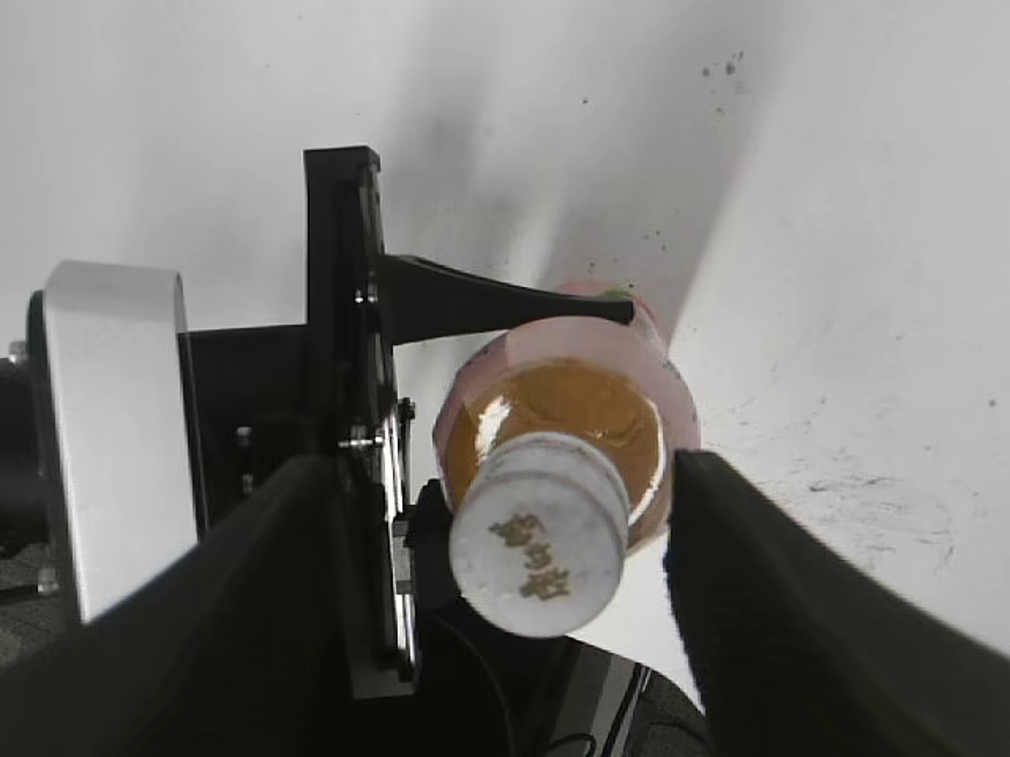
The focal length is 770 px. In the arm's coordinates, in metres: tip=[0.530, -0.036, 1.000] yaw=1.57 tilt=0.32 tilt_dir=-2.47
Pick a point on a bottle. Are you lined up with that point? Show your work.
Bottle: at (545, 477)
Going straight down, the gripper lands at: (513, 487)
Error right in the image ≈ 0.005 m
Error up in the image ≈ 0.002 m
Image right, in the arm's axes = (cos(yaw), sin(yaw)) = (cos(1.57), sin(1.57)) = (0.001, 1.000)
Image up, in the arm's axes = (-sin(yaw), cos(yaw)) = (-1.000, 0.001)
Move = error right × image right + error up × image up = 0.005 × (0.001, 1.000) + 0.002 × (-1.000, 0.001) = (-0.002, 0.005) m
Goal = tip + move = (0.530, -0.036) + (-0.002, 0.005) = (0.528, -0.031) m
Length of the move = √((-0.002)² + 0.005²) = 0.005 m
Lined up (within 0.02 m)? 0.005 < 0.02, so yes
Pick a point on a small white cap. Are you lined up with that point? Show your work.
Small white cap: at (538, 540)
Going straight down, the gripper lands at: (513, 487)
Error right in the image ≈ 0.004 m
Error up in the image ≈ -0.009 m
Image right, in the arm's axes = (cos(yaw), sin(yaw)) = (cos(1.57), sin(1.57)) = (0.001, 1.000)
Image up, in the arm's axes = (-sin(yaw), cos(yaw)) = (-1.000, 0.001)
Move = error right × image right + error up × image up = 0.004 × (0.001, 1.000) + (-0.009) × (-1.000, 0.001) = (0.009, 0.004) m
Goal = tip + move = (0.530, -0.036) + (0.009, 0.004) = (0.539, -0.032) m
Length of the move = √(0.009² + 0.004²) = 0.010 m
Lined up (within 0.02 m)? 0.010 < 0.02, so yes
